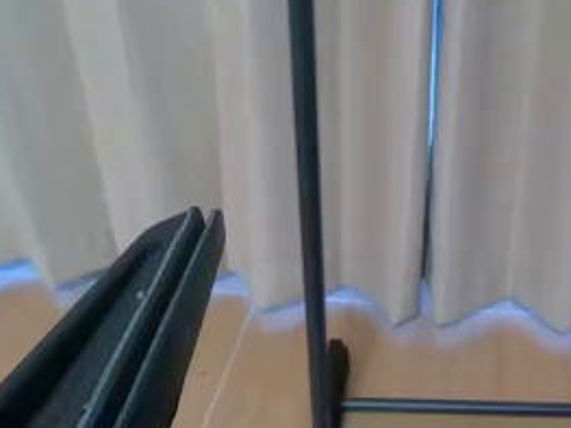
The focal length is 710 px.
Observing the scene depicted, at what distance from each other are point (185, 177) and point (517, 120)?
48.5cm

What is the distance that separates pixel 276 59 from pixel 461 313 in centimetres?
47.4

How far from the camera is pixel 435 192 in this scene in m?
0.963

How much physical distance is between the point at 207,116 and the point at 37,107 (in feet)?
0.787

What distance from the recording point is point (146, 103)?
1007mm

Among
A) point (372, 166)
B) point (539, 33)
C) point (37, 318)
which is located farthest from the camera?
point (37, 318)

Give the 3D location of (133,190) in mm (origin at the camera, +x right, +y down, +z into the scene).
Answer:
(-218, -34, 1112)

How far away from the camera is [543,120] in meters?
0.891

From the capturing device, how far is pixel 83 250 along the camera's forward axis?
122.0cm

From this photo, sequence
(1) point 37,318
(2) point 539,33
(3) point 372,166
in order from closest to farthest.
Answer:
(2) point 539,33 < (3) point 372,166 < (1) point 37,318

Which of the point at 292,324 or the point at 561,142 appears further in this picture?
the point at 292,324

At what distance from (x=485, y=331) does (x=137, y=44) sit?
0.644 m

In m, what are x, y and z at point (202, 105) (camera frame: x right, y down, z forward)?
(-0.107, -0.150, 1.024)

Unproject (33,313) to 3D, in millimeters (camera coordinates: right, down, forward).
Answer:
(-391, 161, 1205)

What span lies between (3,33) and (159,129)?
0.743 ft

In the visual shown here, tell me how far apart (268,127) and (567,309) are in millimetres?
518

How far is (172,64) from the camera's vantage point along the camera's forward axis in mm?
980

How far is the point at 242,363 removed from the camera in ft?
3.484

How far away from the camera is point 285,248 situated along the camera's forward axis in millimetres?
1082

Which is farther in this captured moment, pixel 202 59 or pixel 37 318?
pixel 37 318

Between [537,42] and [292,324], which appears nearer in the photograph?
[537,42]

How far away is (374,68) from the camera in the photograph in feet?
2.997

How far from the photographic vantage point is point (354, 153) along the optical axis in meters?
1.008
